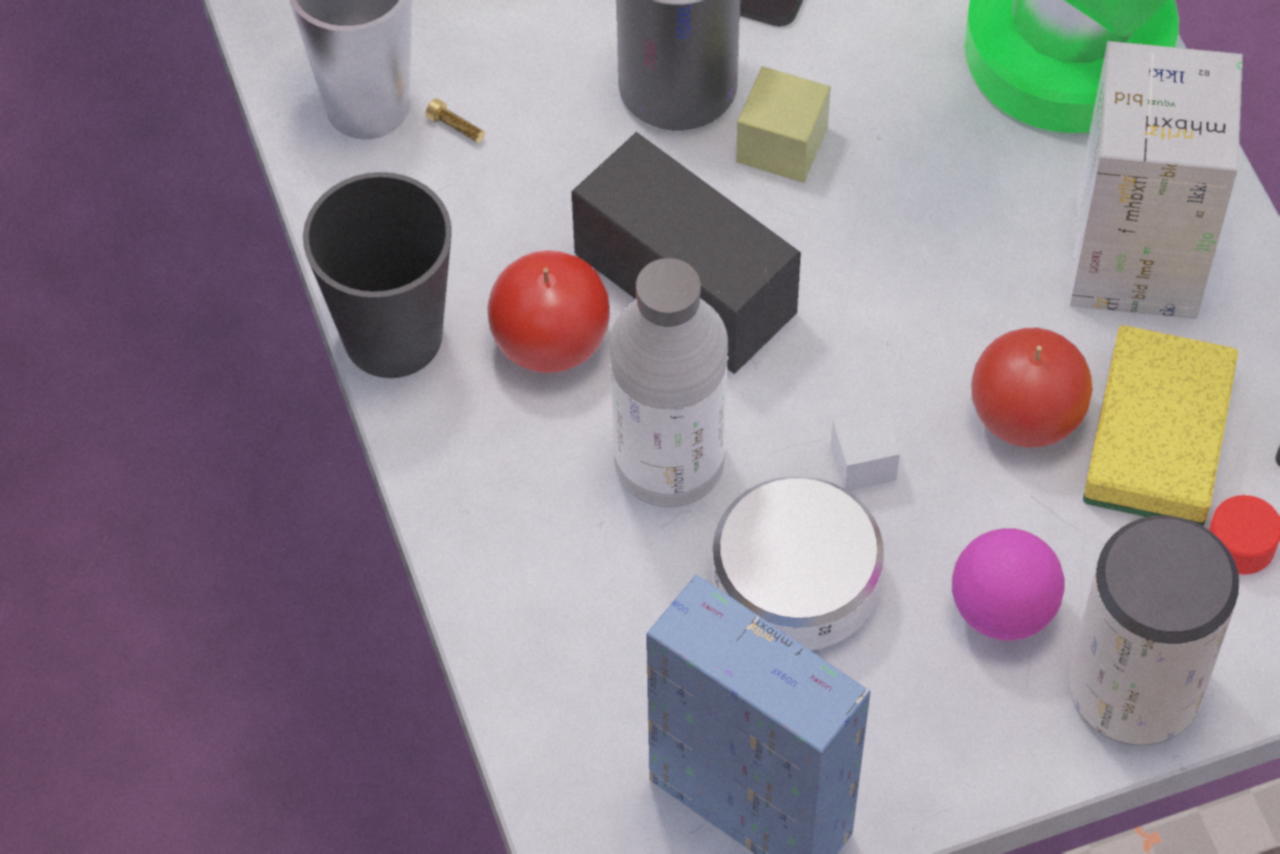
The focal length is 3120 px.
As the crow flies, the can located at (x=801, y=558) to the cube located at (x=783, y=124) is 0.26 meters.
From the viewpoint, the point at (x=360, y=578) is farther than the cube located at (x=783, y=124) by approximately 0.62 meters.
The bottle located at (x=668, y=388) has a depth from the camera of 1.49 meters.
